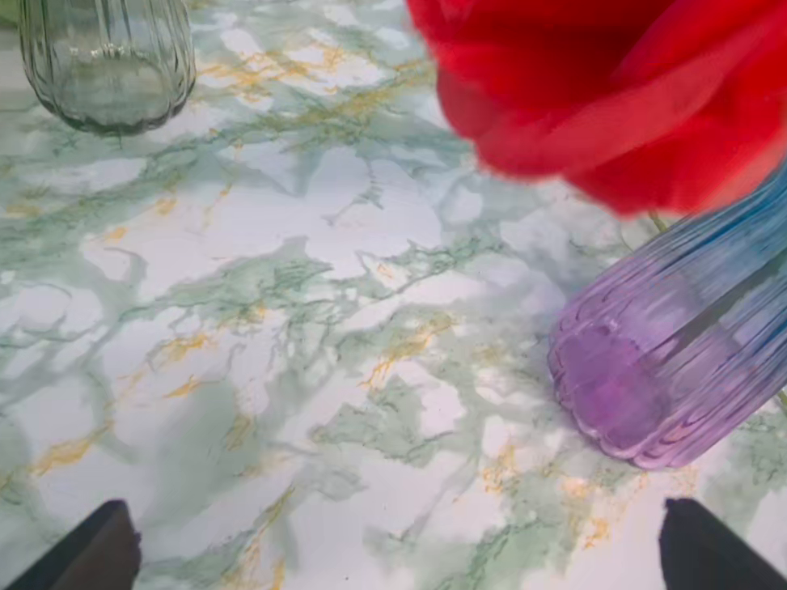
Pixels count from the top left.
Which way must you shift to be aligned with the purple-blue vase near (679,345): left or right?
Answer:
right
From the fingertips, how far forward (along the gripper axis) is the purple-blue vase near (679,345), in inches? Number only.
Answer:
6.0
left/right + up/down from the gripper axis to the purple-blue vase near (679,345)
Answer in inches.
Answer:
right by 5.7, down by 3.3
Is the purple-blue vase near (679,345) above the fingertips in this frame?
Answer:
yes
